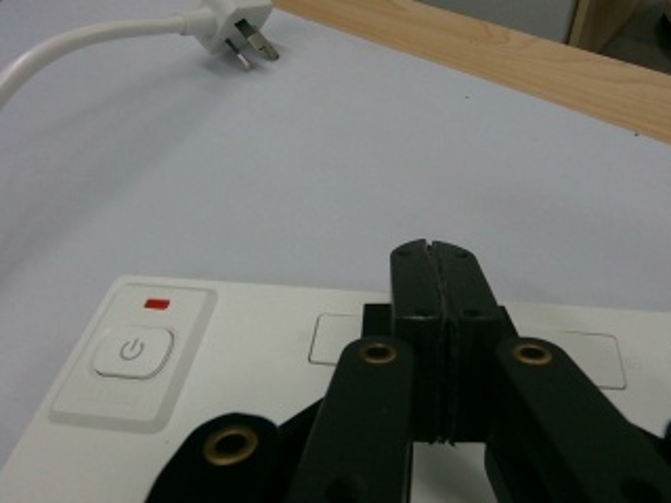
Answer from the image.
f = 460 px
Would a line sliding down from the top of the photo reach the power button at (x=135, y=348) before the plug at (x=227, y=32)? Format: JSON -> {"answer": "no"}
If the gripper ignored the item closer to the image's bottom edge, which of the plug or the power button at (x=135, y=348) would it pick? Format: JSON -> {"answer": "the plug"}
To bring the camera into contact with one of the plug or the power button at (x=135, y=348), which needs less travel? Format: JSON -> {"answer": "the power button"}
